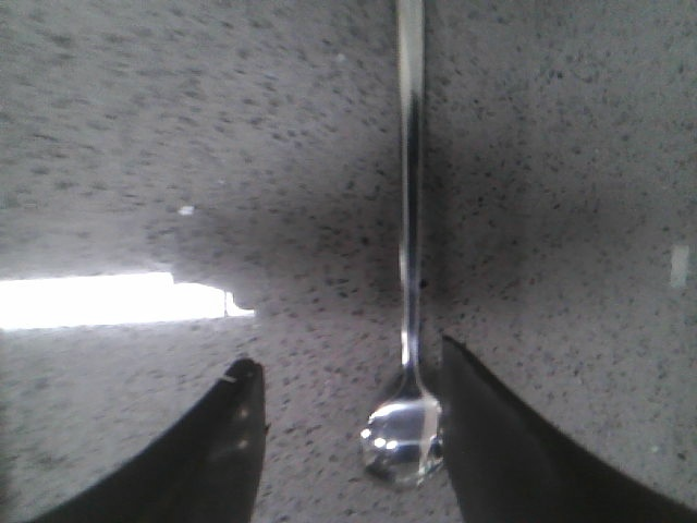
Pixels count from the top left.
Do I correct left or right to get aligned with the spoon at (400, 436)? Confirmed: right.
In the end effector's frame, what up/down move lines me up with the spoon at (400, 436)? Shift 6.7 centimeters down.
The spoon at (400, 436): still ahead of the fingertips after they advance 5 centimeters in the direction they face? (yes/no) Yes
